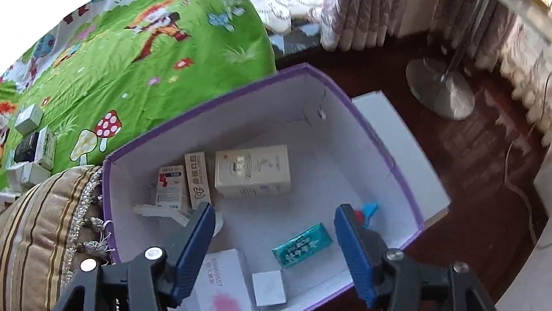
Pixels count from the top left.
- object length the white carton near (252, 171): 9.5 cm.
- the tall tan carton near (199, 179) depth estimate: 32.5 cm.
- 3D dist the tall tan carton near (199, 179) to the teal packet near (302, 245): 16.7 cm.
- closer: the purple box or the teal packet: The purple box.
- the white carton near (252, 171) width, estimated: 6.3 cm.
